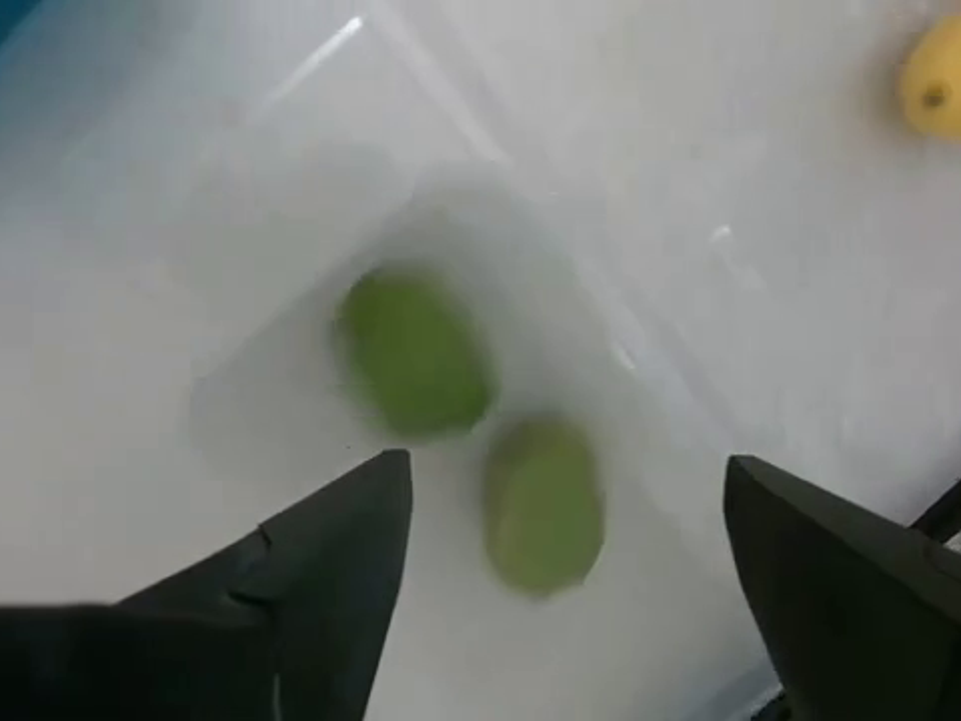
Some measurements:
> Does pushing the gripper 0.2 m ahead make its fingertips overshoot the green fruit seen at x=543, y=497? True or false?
True
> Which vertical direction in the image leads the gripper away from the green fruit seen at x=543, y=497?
Up
